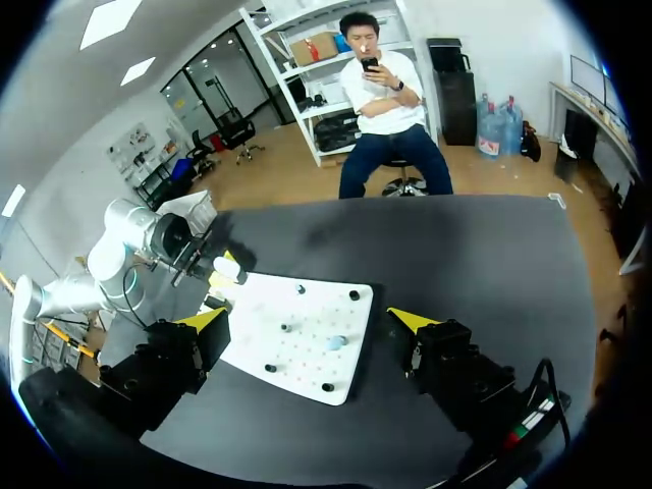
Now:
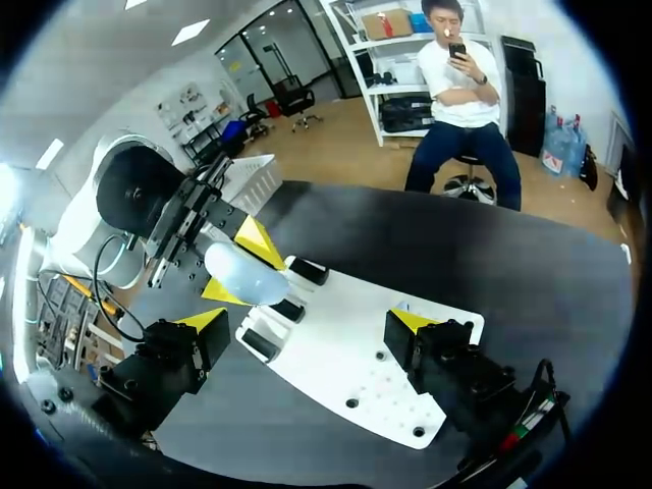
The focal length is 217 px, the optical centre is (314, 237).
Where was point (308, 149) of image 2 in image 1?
[252, 179]
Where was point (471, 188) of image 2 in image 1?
[407, 189]
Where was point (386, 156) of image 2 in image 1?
[325, 174]
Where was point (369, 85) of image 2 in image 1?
[301, 109]
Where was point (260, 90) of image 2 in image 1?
[204, 125]
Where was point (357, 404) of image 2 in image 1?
[276, 370]
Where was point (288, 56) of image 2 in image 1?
[229, 88]
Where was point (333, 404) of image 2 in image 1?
[260, 374]
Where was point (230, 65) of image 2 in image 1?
[175, 102]
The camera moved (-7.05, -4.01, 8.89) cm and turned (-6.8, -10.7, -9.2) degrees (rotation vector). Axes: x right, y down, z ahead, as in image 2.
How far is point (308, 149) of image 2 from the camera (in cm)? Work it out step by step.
Match in image 1: (252, 179)
Lens distortion: small
Without the rotation = (252, 179) rotated by (6.8, 10.7, 9.2) degrees = (304, 147)
Disparity in x = 304 − 308 = -4 px, too small to triangulate
Depth ≈ 243.2 cm
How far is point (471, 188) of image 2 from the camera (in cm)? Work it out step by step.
Match in image 1: (407, 189)
Lens distortion: too large to triangulate
Depth ≈ 112.4 cm
